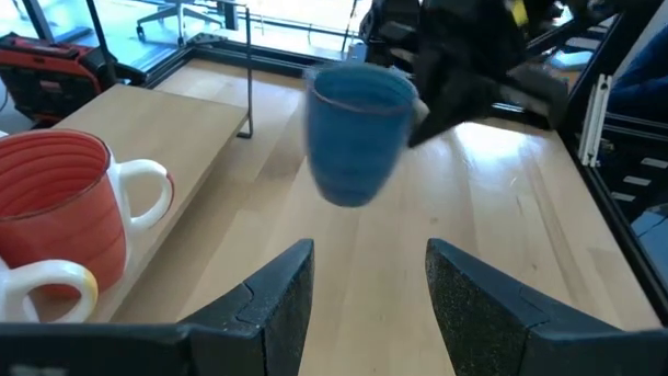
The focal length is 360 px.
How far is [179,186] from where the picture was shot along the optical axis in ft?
1.214

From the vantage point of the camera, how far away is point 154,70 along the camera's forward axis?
1.967 ft

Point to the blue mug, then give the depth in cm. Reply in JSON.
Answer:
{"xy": [359, 132], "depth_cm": 26.1}

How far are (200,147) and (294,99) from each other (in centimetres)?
24.9

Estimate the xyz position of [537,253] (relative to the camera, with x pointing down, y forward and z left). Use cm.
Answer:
(7.9, 41.9, -24.3)

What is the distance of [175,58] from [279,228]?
1.488ft

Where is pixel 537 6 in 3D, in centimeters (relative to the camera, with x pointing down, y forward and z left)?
(-15.5, 30.0, -17.3)

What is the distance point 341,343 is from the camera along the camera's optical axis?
0.311 meters

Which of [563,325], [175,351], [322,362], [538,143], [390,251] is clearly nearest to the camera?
[175,351]

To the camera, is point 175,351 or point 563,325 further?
point 563,325

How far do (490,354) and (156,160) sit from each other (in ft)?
1.326

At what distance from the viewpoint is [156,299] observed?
1.052 feet

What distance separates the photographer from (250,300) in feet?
0.217

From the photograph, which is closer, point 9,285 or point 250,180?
point 9,285

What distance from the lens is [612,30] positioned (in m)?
0.545

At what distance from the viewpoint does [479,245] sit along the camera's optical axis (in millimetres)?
418

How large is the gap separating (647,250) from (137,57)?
9.521ft

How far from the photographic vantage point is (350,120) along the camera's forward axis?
257mm
